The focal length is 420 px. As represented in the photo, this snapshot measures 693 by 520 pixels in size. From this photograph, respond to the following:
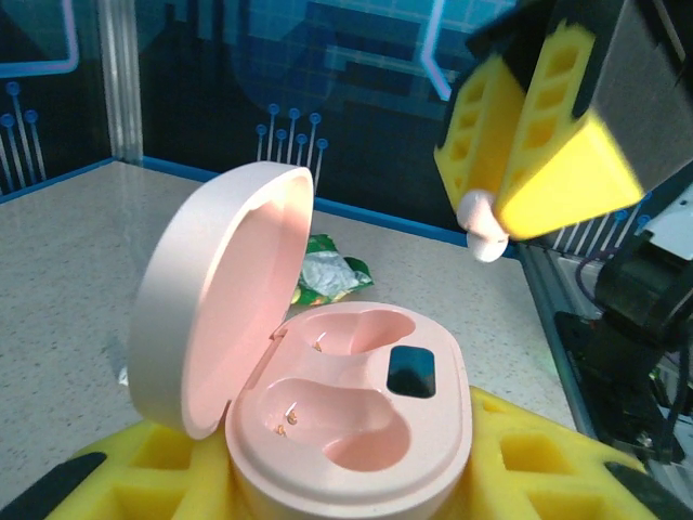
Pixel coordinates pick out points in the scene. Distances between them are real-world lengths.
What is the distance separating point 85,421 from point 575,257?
0.712 metres

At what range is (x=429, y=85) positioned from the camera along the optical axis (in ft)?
2.116

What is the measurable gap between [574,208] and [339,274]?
1.195 feet

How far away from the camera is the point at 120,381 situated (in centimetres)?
33.4

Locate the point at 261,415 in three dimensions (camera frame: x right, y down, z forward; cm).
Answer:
(-1.3, 2.5, 6.7)

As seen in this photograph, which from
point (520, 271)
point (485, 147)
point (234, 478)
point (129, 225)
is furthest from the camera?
point (520, 271)

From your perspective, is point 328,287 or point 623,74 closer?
point 623,74

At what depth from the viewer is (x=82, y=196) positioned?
597mm

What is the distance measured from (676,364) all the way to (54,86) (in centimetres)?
91.8

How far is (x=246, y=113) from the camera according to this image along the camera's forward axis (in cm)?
72.3

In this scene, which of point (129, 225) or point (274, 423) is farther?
point (129, 225)

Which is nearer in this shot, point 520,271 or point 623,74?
point 623,74

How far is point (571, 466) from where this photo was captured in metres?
0.061

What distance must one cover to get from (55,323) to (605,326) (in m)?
0.522

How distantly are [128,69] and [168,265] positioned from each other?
0.814 meters

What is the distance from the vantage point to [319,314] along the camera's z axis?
95 mm

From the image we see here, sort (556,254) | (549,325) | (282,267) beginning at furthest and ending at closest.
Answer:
(556,254) > (549,325) > (282,267)

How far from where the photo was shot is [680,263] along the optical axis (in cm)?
35.5

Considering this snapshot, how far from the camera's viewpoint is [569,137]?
11.6 centimetres

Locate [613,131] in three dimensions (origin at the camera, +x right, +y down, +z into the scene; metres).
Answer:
(0.075, -0.036, 0.117)

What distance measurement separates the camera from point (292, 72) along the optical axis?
26.66 inches

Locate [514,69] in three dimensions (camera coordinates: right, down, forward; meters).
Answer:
(0.062, -0.070, 0.155)

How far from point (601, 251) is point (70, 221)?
797mm
